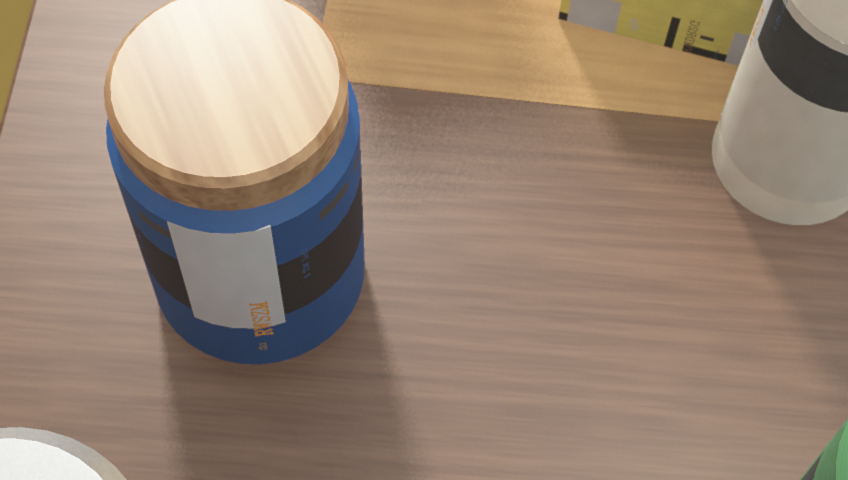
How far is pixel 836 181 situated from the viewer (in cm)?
43.6

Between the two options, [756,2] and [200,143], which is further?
[756,2]

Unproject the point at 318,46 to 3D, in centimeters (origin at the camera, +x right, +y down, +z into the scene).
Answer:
(-2.7, -5.0, 35.7)

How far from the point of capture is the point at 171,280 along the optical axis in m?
0.39

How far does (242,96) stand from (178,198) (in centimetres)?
3.0

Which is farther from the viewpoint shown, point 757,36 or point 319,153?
point 757,36

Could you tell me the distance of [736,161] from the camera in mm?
451

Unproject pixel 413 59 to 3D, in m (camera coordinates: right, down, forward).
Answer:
(-0.004, -0.064, 0.489)

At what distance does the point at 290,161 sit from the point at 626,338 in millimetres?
147

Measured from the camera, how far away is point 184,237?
0.36 meters

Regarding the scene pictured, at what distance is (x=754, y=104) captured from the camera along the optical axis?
426mm

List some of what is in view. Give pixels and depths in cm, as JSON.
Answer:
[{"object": "jar", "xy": [240, 173], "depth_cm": 33.8}]

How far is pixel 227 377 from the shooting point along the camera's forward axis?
1.412 ft

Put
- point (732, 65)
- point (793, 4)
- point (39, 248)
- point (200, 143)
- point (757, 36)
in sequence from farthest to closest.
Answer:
point (732, 65) > point (39, 248) > point (757, 36) > point (793, 4) > point (200, 143)

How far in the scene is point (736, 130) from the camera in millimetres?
443

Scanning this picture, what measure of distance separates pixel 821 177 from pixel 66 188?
0.803ft

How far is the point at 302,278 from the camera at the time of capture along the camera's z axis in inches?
15.20

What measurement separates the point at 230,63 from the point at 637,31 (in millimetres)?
187
